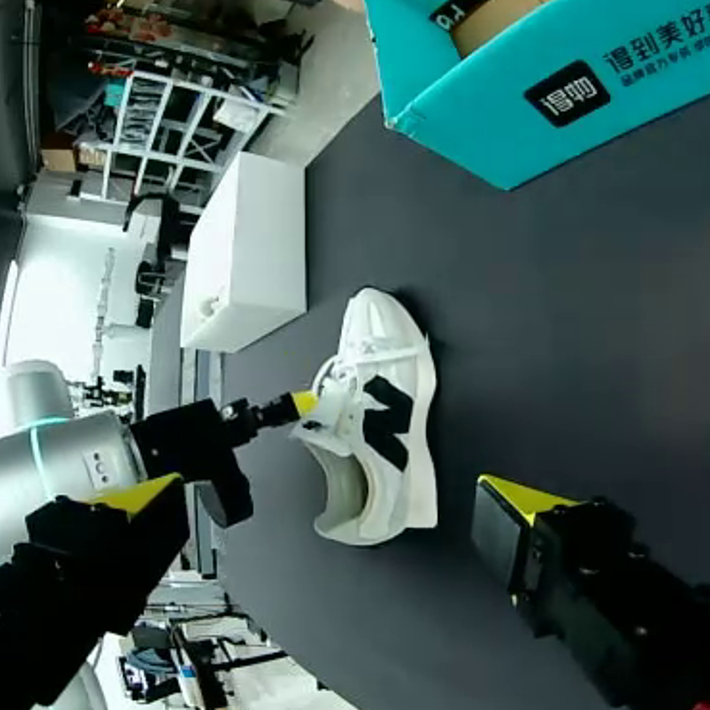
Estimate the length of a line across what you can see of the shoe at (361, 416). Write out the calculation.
Real size ≈ 12.5 cm
Edges: (307, 417), (426, 415)
Apparent size = √((426 - 307)² + (417 - 415)²) = 119 px
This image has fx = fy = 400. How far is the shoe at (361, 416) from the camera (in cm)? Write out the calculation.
Distance = focal length × real size / apparent size = 400 × 12.5 / 119 = 42.0 cm
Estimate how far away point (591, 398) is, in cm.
27.3
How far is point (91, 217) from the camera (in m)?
4.335
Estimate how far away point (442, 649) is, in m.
0.344
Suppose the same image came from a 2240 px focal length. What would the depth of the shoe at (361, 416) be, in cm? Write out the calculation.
Distance = focal length × real size / apparent size = 2240 × 12.5 / 119 = 235.3 cm
